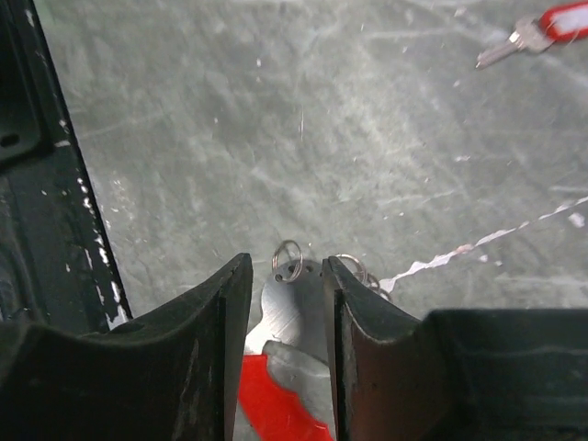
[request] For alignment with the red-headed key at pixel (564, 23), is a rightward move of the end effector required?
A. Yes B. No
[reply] A. Yes
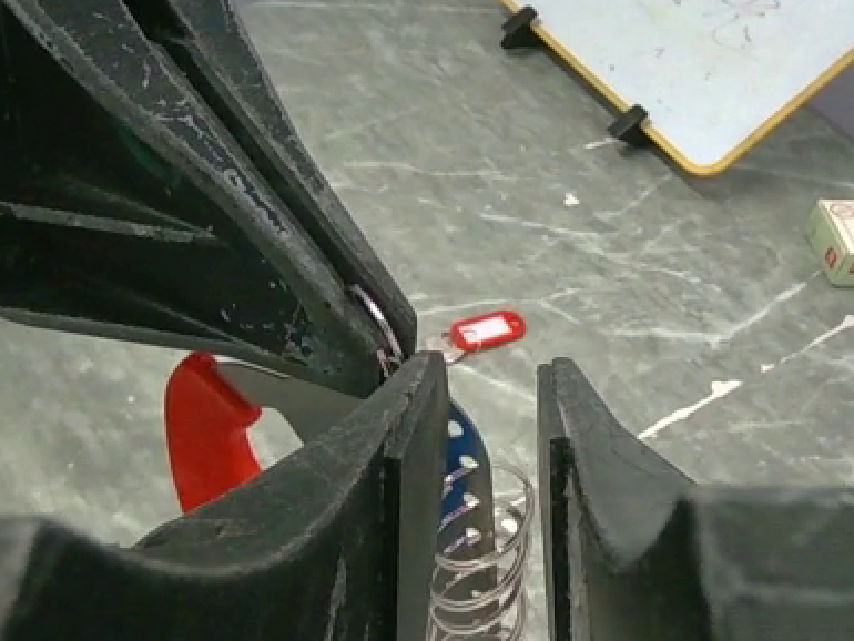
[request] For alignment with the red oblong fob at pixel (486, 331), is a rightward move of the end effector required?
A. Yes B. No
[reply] B. No
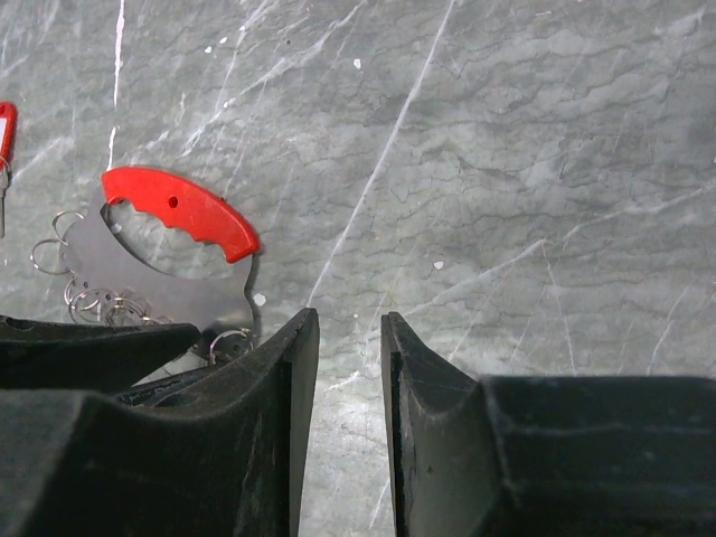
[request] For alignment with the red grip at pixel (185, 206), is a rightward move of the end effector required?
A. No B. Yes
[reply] A. No
